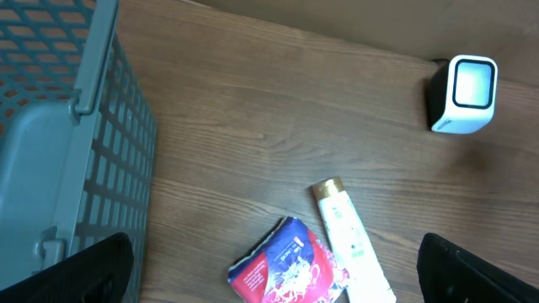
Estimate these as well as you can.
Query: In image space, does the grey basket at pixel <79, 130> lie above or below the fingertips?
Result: Above.
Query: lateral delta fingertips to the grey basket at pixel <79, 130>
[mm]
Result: Left: 146 mm.
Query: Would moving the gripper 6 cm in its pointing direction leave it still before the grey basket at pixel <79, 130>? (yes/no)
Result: Yes.
